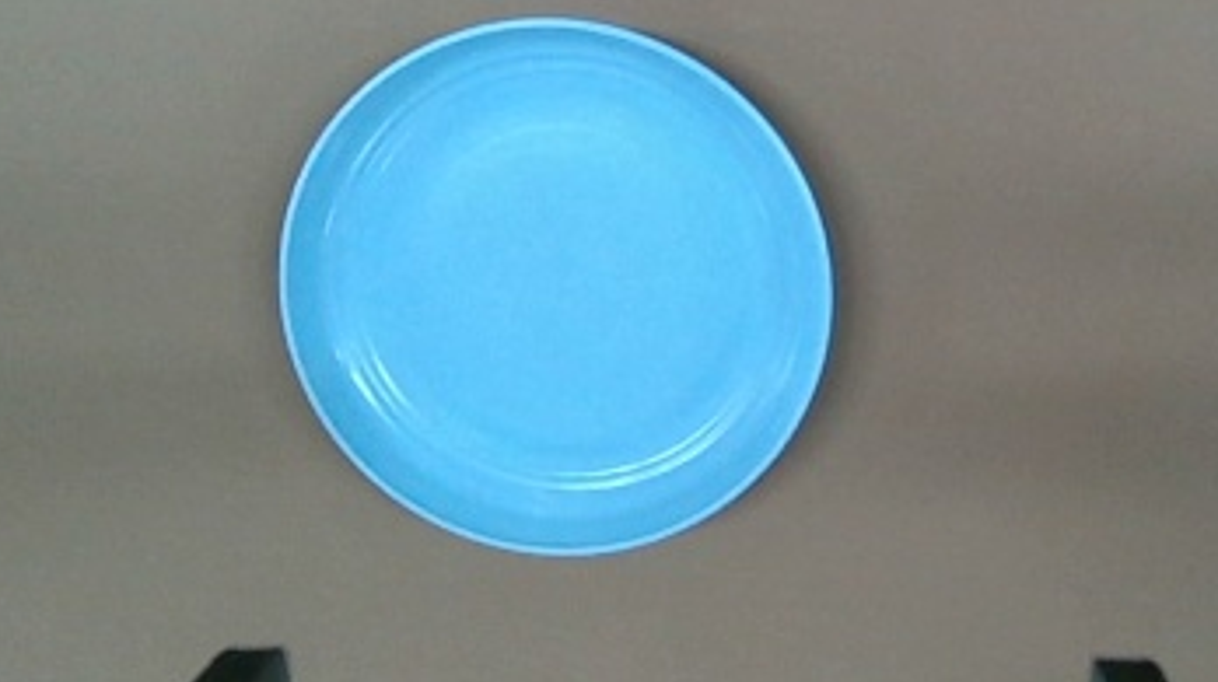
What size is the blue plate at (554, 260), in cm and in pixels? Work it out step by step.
True size ~ 20.1 cm
Edges: (281, 286), (831, 286)
Size in pixels = 831 - 281 = 550 px
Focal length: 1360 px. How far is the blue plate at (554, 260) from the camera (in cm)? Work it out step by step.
Depth = focal length * true size / size in pixels = 1360 * 20.1 / 550 = 49.7 cm
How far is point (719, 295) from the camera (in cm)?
50.5
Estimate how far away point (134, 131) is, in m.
0.501
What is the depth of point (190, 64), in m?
0.496
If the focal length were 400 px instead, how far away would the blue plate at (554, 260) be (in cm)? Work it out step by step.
Depth = focal length * true size / size in pixels = 400 * 20.1 / 550 = 14.6 cm
